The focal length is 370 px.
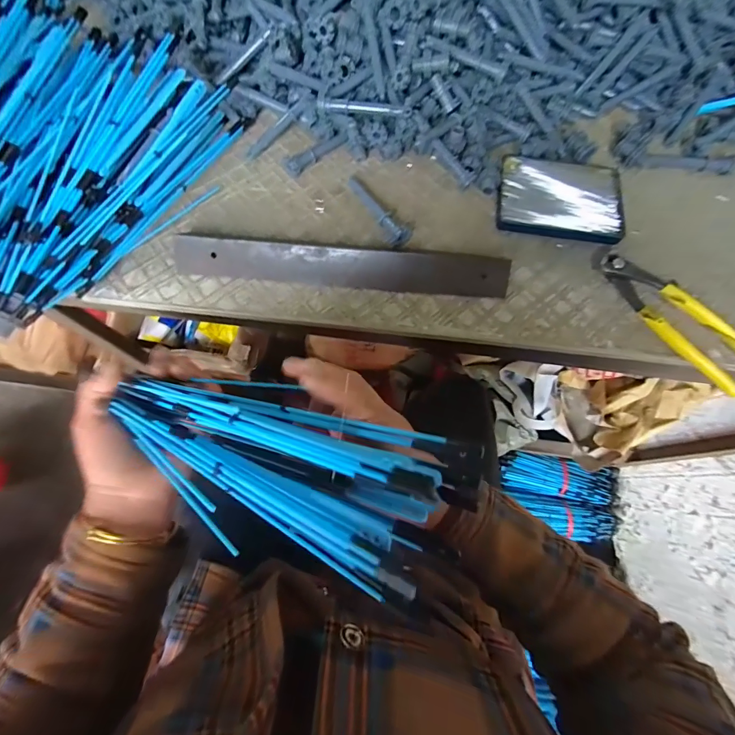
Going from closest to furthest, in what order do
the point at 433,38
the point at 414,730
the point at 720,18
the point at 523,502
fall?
the point at 414,730
the point at 433,38
the point at 720,18
the point at 523,502

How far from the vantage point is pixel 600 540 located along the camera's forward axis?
0.965 metres

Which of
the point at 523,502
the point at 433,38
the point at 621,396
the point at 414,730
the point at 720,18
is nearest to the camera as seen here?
the point at 414,730

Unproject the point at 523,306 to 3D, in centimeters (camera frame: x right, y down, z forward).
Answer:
(15.1, -5.9, 36.1)

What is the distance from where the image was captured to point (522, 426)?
34.95 inches

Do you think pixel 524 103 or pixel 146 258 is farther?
pixel 524 103

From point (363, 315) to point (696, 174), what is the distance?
0.408m

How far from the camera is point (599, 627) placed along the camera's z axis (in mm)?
244

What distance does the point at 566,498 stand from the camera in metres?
0.941

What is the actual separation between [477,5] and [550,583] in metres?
0.586

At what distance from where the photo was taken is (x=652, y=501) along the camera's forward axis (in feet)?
2.904

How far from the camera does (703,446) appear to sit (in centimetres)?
76.4

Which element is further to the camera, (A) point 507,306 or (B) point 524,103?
(B) point 524,103

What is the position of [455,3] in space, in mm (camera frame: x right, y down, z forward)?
(92, -380, 390)

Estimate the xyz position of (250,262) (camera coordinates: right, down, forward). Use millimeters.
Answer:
(-112, -100, 357)

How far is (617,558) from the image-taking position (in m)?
0.958

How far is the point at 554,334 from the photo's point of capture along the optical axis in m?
0.351

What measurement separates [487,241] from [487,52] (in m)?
0.223

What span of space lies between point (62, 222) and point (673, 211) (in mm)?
598

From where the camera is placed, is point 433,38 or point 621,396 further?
point 621,396

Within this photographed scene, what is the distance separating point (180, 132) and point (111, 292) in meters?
0.175

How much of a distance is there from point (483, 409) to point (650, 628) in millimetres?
306

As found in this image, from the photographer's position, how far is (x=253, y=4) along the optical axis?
1.335ft
